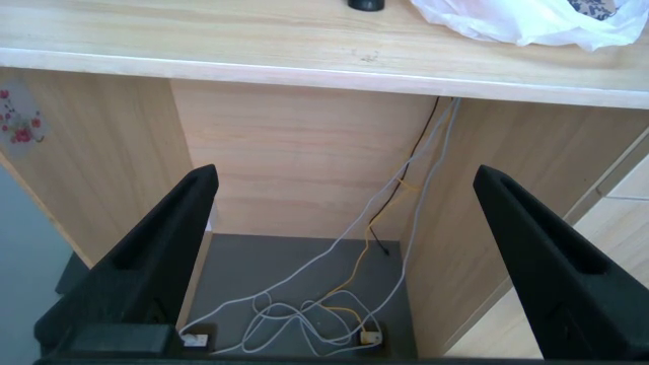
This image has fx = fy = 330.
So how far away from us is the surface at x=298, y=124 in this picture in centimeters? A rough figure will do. 93 cm
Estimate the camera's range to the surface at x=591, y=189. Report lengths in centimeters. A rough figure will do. 45 cm
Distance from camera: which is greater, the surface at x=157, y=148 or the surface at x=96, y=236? the surface at x=157, y=148
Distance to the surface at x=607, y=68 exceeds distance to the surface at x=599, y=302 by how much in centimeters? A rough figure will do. 27 cm
